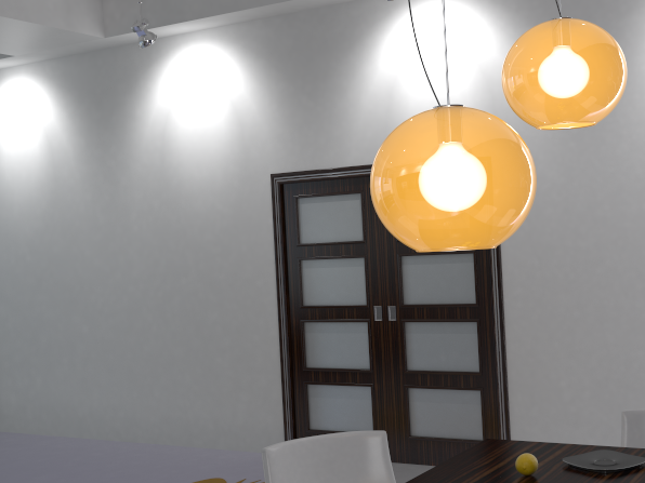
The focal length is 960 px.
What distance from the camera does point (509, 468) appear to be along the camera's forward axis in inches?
123

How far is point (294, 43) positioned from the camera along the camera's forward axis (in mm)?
6900

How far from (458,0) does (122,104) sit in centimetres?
299

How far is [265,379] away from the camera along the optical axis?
713cm

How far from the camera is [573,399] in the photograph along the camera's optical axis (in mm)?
5876

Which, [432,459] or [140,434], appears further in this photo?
[140,434]

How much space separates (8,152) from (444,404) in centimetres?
456

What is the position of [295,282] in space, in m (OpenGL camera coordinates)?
(-0.19, -0.30, -6.98)

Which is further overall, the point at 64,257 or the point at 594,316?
the point at 64,257

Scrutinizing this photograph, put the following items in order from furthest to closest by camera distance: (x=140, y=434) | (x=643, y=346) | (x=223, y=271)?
(x=140, y=434)
(x=223, y=271)
(x=643, y=346)

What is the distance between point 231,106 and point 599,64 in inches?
192

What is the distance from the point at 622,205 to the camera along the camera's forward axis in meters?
5.68

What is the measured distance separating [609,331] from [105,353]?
165 inches

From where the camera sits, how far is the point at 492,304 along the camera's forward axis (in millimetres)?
6131

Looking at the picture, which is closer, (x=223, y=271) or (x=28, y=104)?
(x=223, y=271)

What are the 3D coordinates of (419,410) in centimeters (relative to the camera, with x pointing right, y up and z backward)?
(66, -115, -649)

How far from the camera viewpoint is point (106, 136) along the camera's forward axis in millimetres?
7904

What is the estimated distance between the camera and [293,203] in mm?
6969

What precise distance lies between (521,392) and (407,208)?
4.39 m

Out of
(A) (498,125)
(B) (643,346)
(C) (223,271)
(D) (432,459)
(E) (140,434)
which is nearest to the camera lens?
(A) (498,125)

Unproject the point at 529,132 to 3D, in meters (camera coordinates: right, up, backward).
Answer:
(1.30, 0.69, -5.98)

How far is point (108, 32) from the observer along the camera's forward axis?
7.45 metres

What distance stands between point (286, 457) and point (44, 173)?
17.6ft
